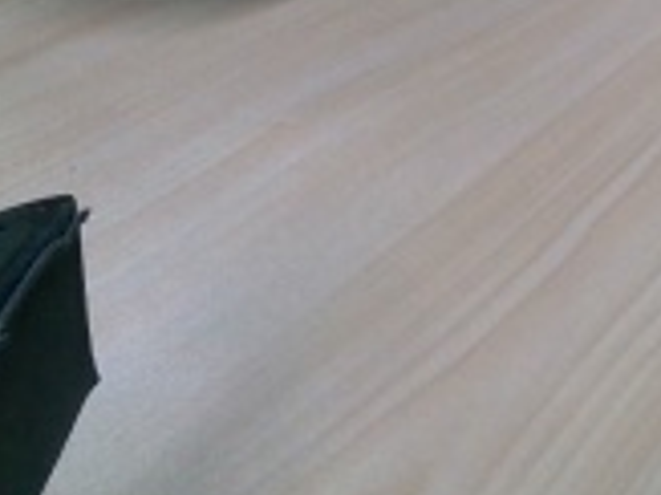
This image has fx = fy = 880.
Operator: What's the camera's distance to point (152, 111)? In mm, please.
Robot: 192
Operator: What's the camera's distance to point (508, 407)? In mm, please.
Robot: 182
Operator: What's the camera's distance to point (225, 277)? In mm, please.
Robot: 177
